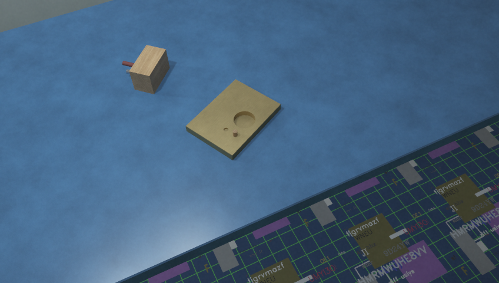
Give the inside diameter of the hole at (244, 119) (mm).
36
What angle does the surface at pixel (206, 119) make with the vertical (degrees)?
90
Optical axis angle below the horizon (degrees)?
53
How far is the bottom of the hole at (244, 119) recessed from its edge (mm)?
10
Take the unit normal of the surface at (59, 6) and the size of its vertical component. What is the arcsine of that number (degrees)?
0
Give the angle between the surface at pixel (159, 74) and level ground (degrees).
90
